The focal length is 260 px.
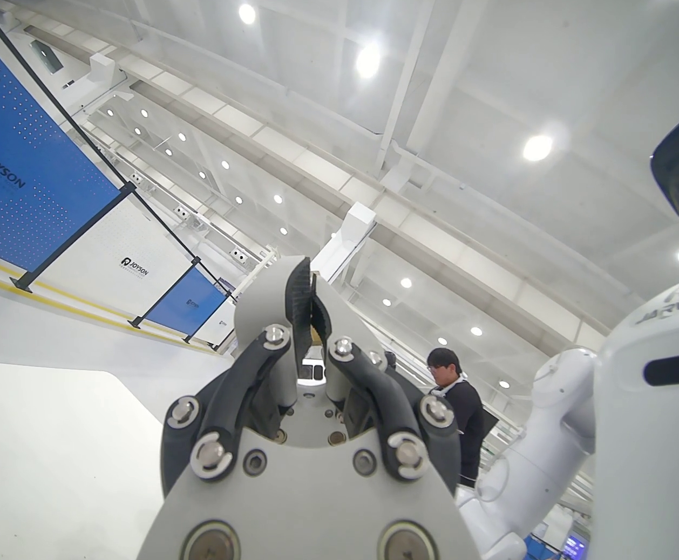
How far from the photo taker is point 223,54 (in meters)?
5.032

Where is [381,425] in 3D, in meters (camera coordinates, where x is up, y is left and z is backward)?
(-0.042, -0.012, -0.074)

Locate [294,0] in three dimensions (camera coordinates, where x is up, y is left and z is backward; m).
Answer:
(4.068, 0.622, -3.449)

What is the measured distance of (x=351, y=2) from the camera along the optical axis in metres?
3.110

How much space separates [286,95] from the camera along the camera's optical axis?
196.51 inches

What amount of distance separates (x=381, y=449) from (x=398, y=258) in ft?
18.230

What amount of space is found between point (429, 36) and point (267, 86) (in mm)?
3550

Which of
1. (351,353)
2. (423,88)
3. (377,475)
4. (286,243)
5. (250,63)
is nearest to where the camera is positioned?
(377,475)

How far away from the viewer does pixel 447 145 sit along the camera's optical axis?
4.004 meters

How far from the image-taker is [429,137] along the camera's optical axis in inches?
157.21

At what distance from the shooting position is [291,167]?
5423 mm

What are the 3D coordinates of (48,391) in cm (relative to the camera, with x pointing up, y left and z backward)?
(-17.8, 46.0, -34.0)

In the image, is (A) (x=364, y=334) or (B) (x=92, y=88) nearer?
(A) (x=364, y=334)

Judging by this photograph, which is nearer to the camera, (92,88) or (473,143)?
(473,143)

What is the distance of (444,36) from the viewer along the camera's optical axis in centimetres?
281.7

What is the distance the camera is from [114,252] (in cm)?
207.4

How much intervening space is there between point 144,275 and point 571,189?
543.7 centimetres

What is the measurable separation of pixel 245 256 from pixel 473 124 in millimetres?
5489

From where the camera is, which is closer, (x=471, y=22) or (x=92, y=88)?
(x=471, y=22)

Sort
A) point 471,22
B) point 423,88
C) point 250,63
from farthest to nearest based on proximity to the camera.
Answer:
point 250,63 > point 423,88 > point 471,22

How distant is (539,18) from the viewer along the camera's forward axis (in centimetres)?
226.8

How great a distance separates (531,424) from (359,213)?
14.253 ft

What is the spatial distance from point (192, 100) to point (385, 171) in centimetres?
479.5
